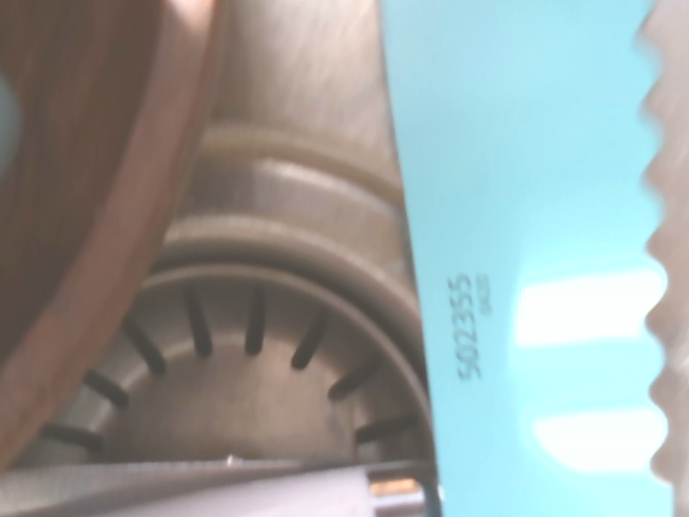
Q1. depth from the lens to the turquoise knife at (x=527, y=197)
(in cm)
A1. 18.0

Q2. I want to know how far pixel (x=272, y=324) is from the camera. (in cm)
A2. 18.9

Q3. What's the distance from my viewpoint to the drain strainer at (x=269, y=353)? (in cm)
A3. 19.0

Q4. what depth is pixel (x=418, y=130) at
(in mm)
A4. 180

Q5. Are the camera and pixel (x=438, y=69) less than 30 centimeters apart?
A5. yes

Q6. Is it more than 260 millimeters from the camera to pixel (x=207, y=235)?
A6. no

